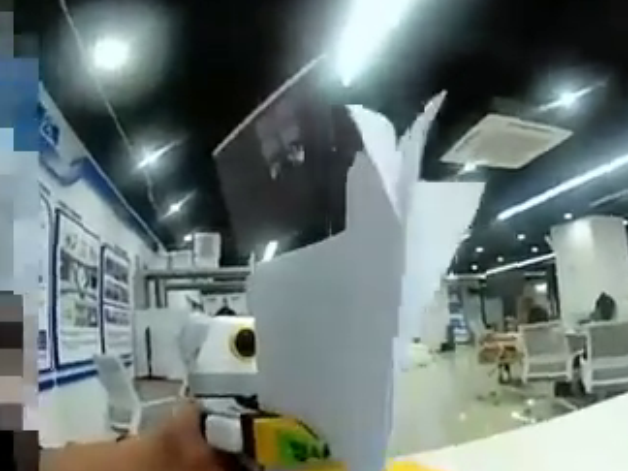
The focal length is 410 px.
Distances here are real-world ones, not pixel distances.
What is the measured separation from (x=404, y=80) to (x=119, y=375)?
296.1cm

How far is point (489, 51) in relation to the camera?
2.540m

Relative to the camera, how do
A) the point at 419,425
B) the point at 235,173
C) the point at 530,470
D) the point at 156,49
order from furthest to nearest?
the point at 156,49
the point at 419,425
the point at 235,173
the point at 530,470

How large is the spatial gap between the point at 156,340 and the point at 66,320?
1852mm

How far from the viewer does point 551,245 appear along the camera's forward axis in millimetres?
4955

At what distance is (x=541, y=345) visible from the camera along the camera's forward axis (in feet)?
10.474

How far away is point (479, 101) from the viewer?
3033mm

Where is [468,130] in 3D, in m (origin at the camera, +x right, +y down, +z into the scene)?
(1.248, -0.896, 3.138)

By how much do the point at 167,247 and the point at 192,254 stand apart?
752mm

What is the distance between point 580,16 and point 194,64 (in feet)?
8.825

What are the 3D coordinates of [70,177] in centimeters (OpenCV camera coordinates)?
(-196.0, -51.2, 284.1)

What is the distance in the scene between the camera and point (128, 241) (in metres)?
4.312

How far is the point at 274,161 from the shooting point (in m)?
1.032

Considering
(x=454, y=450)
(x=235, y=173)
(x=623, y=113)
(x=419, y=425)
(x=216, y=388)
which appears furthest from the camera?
(x=623, y=113)

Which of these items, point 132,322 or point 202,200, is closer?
point 132,322

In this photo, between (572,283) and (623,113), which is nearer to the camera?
(623,113)

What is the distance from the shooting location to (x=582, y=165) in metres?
3.947

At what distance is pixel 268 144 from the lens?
1.041 m

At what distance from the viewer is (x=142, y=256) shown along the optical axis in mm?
4773

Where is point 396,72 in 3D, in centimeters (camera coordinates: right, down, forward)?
(58.3, -123.6, 285.0)

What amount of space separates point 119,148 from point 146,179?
74.5cm

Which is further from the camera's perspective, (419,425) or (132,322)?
(132,322)

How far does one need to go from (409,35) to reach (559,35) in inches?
42.29
